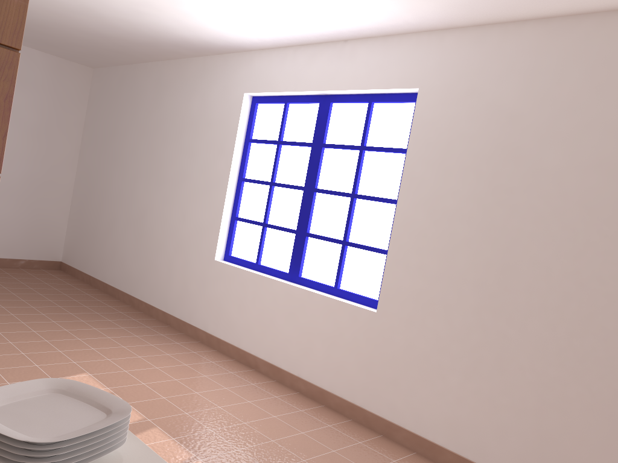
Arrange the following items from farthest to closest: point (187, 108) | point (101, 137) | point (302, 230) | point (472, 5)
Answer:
point (101, 137) > point (187, 108) > point (302, 230) > point (472, 5)

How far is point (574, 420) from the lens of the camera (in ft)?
8.41

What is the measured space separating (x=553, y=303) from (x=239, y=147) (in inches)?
111

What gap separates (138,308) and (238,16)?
3.00 m

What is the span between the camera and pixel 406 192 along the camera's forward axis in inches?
131

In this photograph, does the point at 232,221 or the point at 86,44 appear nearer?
the point at 232,221

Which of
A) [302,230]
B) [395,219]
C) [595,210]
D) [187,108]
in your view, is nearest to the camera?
[595,210]

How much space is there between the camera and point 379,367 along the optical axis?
3337mm

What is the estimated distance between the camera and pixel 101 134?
244 inches

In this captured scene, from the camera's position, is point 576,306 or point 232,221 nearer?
point 576,306

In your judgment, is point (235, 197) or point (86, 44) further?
point (86, 44)

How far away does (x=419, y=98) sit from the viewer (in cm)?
333

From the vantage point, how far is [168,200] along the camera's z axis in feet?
16.8

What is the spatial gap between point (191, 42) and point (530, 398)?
12.3 ft

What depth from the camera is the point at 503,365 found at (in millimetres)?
2817

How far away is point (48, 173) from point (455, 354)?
5.32 m

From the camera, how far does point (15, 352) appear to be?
3515mm

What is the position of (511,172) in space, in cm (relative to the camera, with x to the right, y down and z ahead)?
(109, -32, 289)

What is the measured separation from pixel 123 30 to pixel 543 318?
3983 mm

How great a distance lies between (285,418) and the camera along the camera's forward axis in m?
3.24

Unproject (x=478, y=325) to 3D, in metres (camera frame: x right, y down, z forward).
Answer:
(0.93, 0.51, 2.93)

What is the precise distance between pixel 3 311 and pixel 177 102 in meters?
2.41

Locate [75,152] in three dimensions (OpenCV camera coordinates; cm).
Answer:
(-285, -97, 653)
